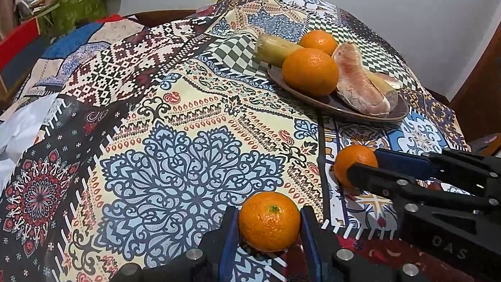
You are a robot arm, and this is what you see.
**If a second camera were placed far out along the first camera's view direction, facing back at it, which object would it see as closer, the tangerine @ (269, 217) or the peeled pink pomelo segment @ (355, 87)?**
the peeled pink pomelo segment

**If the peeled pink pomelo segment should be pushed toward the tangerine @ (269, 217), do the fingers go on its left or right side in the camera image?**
right

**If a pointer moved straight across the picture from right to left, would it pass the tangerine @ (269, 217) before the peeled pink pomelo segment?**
no

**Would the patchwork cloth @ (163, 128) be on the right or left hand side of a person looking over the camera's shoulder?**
left

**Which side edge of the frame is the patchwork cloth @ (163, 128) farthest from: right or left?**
right

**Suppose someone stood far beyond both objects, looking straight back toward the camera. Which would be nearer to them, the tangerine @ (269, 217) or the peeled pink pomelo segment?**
the peeled pink pomelo segment

